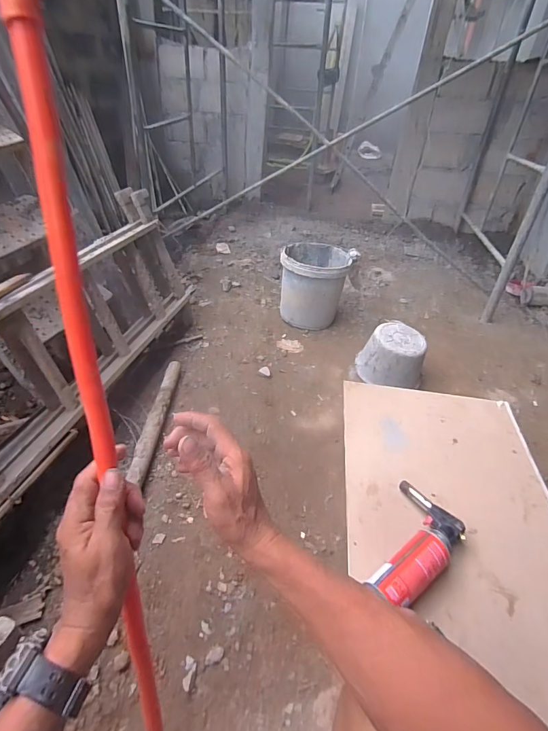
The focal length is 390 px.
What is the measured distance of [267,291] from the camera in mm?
2034

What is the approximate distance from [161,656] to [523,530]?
76.7 cm

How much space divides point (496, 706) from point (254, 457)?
91.8cm

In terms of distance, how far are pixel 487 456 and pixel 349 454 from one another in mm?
328

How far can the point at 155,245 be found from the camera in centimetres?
156.8

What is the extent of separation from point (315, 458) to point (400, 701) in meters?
0.900

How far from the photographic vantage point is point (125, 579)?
37.5 centimetres

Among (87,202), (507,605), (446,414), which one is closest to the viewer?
(507,605)

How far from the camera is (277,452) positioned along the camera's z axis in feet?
4.108

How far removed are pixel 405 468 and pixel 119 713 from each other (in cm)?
72.3

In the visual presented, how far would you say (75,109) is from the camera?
2.160 metres

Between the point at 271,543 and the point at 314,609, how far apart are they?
0.064 metres

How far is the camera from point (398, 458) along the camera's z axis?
3.143 ft

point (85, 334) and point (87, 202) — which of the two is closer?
point (85, 334)

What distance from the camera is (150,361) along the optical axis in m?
1.522

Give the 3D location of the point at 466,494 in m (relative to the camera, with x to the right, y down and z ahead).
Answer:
(0.418, 0.274, 0.914)

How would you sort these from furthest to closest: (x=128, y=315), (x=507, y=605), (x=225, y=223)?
(x=225, y=223) → (x=128, y=315) → (x=507, y=605)

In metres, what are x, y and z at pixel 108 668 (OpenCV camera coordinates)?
(-0.324, 0.584, 0.816)

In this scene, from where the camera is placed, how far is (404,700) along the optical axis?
349 mm

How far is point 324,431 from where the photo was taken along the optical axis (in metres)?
1.323

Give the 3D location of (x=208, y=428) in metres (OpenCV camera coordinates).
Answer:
(-0.071, 0.065, 0.427)

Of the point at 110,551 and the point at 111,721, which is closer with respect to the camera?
the point at 110,551

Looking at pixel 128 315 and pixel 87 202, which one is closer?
pixel 128 315
